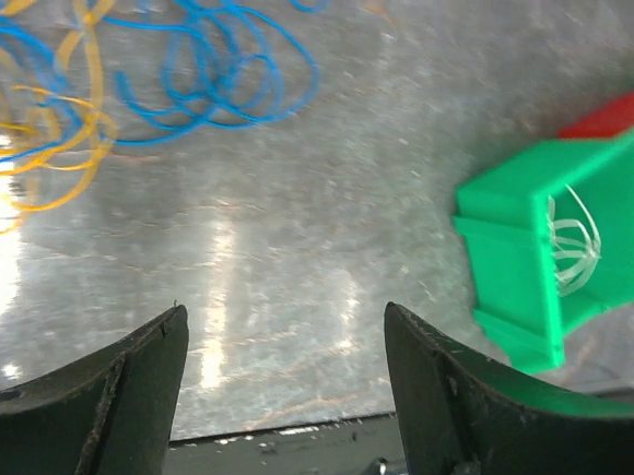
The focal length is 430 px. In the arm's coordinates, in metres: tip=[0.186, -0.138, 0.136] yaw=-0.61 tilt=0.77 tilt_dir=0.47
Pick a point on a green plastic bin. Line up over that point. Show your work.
Green plastic bin: at (503, 218)
Going straight down, the gripper lands at: (199, 256)
Gap right in the image ≈ 0.201 m
Gap up in the image ≈ 0.017 m
Image right, in the arm's axes = (cos(yaw), sin(yaw)) = (cos(-0.61), sin(-0.61)) = (0.820, -0.573)
Image up, in the arm's axes = (-sin(yaw), cos(yaw)) = (0.573, 0.820)
Move = gap right × image right + gap up × image up = 0.201 × (0.820, -0.573) + 0.017 × (0.573, 0.820) = (0.175, -0.101) m
Target = tip + move = (0.186, -0.138) + (0.175, -0.101) = (0.361, -0.239) m
Length of the move = √(0.175² + (-0.101)²) = 0.202 m
Lined up before the move (within 0.02 m)? 0.202 ≥ 0.02, so no
